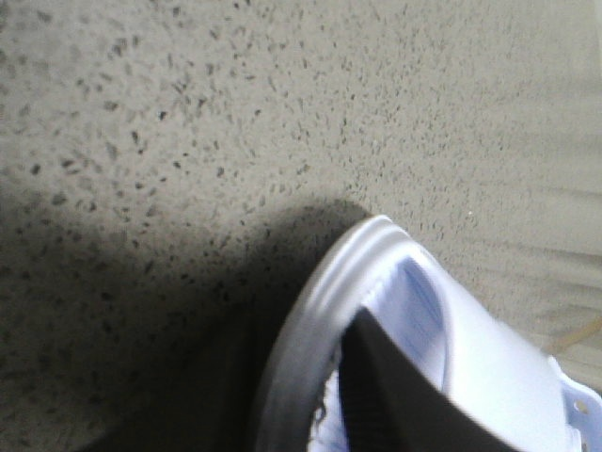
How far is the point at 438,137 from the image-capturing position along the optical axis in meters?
0.208

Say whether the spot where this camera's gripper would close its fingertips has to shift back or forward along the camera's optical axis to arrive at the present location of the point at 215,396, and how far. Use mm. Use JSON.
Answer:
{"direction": "back", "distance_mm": 43}

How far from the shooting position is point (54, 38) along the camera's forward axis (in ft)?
0.281

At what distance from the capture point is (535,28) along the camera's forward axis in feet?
0.948

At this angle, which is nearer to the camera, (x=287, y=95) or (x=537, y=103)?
(x=287, y=95)

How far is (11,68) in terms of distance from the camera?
8.1 centimetres

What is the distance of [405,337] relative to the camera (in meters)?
0.148

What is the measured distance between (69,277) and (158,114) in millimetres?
39

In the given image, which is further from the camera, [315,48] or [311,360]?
[315,48]

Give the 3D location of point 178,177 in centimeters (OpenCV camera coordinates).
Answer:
(-2.9, -0.7, 10.9)

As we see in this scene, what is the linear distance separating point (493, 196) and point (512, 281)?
78 mm

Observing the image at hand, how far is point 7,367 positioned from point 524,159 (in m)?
0.301

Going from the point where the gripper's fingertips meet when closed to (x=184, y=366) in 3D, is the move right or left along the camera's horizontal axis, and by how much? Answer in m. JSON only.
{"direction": "left", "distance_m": 0.029}

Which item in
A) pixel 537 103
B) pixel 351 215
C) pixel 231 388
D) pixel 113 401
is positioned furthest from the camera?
pixel 537 103

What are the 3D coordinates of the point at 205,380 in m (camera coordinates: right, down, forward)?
(-0.016, 0.029, 0.078)

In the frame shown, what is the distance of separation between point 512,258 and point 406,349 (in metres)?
0.195

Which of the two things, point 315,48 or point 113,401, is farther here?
point 315,48

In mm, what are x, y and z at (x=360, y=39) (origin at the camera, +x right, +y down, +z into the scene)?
(20, -56, 156)

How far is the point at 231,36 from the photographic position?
116mm

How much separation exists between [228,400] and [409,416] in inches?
1.11

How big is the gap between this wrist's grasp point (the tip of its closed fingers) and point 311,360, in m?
0.010

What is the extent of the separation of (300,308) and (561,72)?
0.324 meters

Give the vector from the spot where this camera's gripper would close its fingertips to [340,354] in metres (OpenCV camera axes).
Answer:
(0.010, 0.002, -0.005)

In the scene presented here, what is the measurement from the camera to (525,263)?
332 millimetres

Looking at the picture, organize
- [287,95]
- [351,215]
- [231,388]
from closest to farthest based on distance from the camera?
[231,388] → [287,95] → [351,215]

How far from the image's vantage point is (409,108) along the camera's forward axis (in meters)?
0.186

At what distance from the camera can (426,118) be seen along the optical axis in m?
0.198
